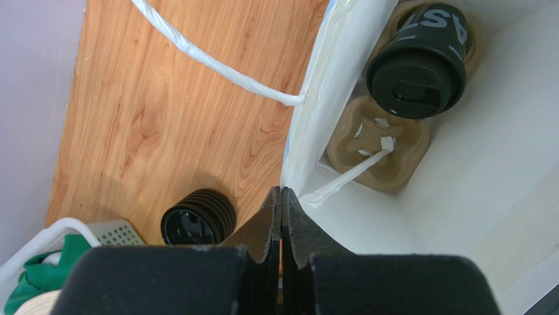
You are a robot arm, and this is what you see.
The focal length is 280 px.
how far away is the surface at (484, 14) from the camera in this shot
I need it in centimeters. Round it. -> 30
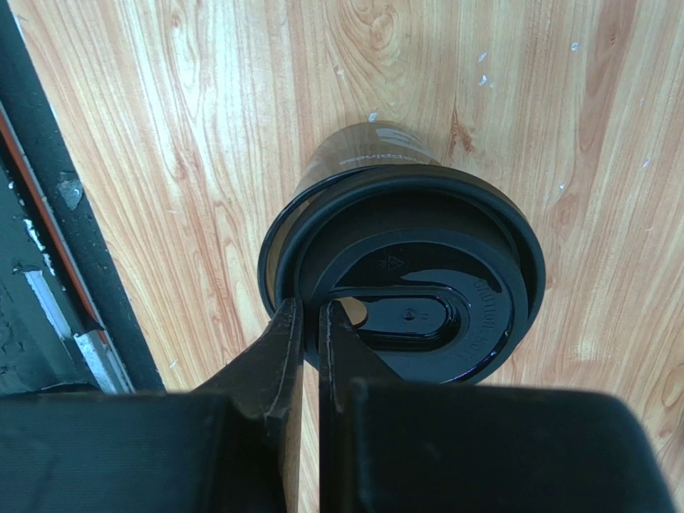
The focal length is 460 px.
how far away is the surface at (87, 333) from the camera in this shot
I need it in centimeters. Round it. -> 30
